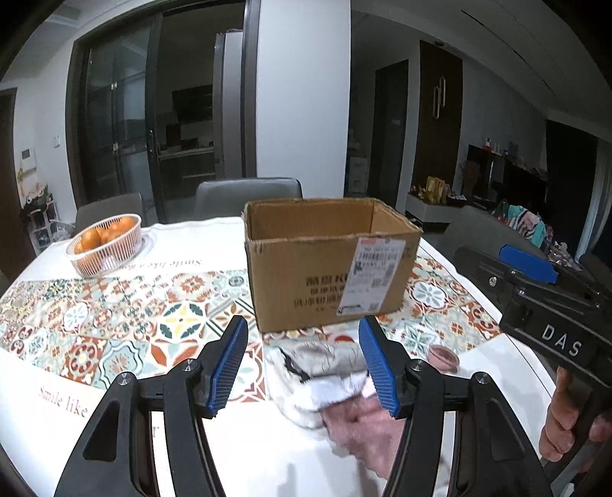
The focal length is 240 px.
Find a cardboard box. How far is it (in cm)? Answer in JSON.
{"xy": [326, 261], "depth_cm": 27.8}
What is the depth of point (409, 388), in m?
0.069
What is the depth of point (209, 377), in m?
0.073
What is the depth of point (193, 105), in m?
2.595
